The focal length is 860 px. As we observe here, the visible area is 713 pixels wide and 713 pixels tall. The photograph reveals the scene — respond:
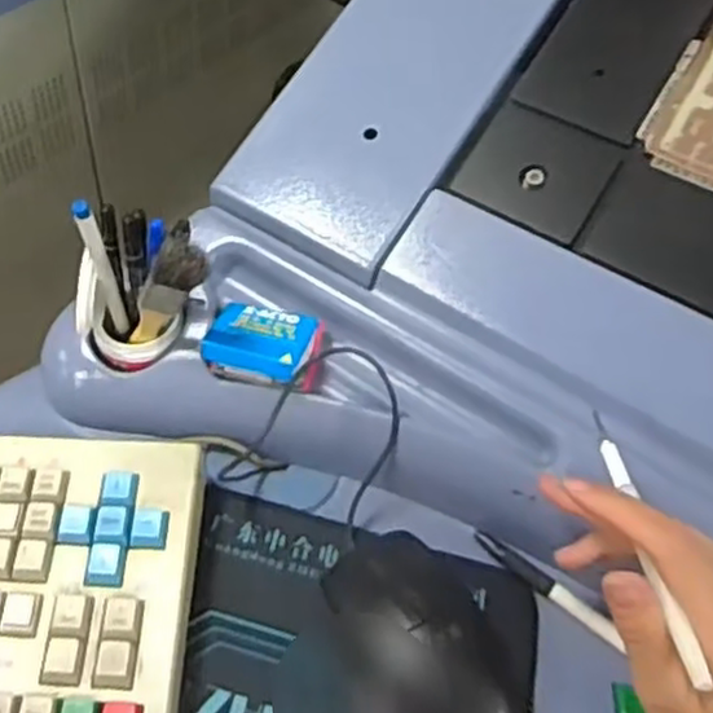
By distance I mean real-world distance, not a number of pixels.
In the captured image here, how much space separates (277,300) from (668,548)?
9.81 inches

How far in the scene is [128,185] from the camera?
3.764ft

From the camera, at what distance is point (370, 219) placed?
52.1 centimetres

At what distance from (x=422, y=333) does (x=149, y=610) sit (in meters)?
0.21

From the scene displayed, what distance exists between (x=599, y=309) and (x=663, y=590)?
0.15 metres

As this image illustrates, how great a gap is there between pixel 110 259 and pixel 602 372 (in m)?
0.28

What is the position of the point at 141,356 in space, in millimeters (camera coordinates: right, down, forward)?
(-129, -2, 508)

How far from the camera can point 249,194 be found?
21.13 inches

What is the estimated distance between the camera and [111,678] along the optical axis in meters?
0.42

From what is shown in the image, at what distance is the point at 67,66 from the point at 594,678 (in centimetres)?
82.0

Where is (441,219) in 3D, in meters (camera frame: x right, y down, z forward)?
(0.049, -0.084, 0.515)

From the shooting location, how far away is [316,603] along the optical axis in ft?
1.53

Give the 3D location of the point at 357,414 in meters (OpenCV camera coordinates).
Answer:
(-0.002, 0.029, 0.496)

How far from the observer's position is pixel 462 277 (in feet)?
1.66

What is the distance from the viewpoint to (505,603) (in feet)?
1.58

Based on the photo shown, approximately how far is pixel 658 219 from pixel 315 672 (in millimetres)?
298

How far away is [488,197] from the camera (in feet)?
1.69

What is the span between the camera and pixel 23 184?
1003 millimetres
